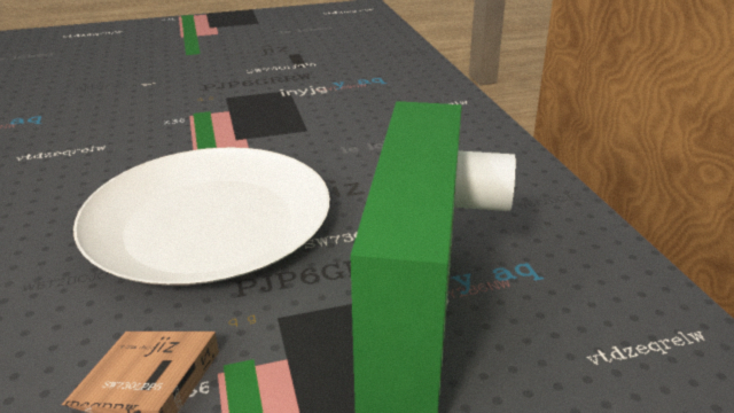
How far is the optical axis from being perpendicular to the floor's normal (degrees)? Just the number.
33
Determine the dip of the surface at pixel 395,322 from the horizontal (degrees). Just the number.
90
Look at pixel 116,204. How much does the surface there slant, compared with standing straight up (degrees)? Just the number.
65
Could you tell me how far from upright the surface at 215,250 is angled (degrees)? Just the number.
90
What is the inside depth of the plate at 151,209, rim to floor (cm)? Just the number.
1.6
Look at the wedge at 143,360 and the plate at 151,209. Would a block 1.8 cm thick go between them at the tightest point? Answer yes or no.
yes
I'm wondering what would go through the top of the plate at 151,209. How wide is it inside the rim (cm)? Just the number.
18.7
